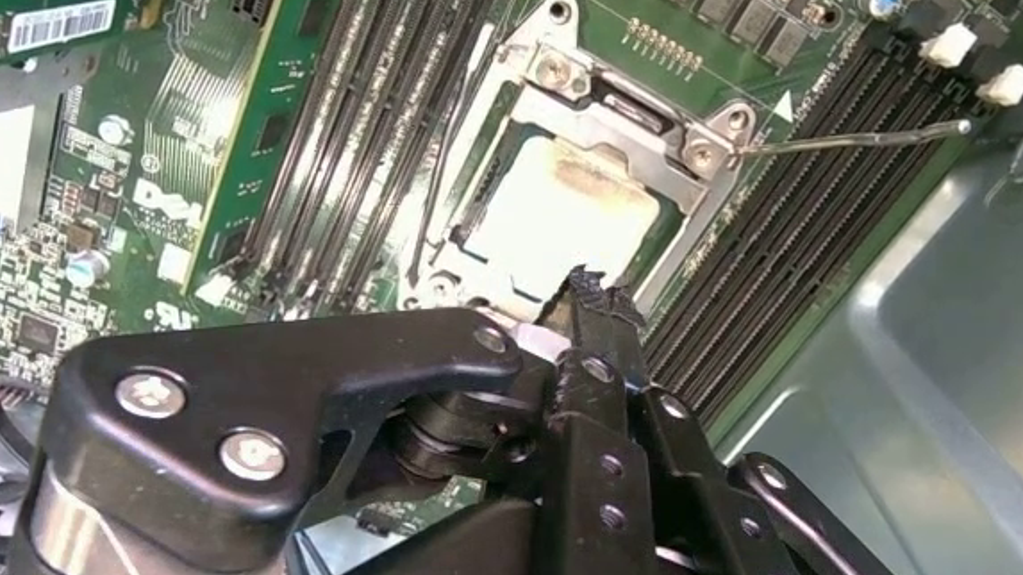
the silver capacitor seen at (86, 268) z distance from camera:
0.21 metres.
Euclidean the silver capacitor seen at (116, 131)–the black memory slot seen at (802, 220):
0.19 metres.
